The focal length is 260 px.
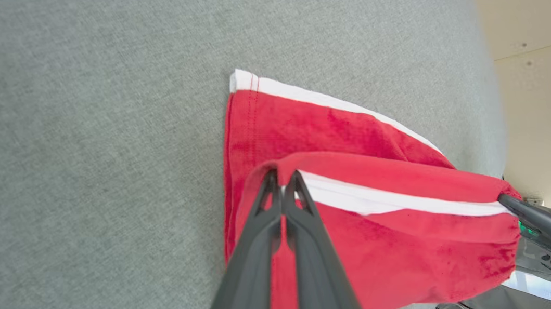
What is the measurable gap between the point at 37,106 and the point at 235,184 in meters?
0.115

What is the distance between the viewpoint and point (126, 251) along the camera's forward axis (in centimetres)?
14.7

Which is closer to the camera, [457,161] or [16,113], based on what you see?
[16,113]

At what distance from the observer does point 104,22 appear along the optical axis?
0.130 meters

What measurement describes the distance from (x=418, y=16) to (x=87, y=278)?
1.402ft

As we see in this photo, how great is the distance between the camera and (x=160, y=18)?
14.7cm

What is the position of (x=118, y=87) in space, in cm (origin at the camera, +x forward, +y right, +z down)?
(14.8, -9.2, -3.9)

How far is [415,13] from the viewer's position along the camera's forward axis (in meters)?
0.324

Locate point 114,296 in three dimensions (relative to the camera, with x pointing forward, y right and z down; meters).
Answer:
(0.143, -0.089, 0.079)

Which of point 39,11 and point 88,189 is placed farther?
point 88,189

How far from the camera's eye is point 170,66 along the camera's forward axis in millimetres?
161

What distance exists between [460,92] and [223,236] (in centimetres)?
38.1

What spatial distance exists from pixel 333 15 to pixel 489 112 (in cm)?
34.8

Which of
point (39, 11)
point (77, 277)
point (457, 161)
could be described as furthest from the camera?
point (457, 161)

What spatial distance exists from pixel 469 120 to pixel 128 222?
43.4 centimetres

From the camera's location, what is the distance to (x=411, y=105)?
291mm

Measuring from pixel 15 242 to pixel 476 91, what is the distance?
0.540m

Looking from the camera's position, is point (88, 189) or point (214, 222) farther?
point (214, 222)

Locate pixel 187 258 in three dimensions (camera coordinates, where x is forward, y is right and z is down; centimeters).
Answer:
(16.2, -5.4, 6.5)

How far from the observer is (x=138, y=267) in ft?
0.490

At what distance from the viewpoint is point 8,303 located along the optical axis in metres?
0.122

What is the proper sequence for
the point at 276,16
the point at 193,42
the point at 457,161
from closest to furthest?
the point at 193,42 → the point at 276,16 → the point at 457,161

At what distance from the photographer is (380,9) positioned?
0.287 metres
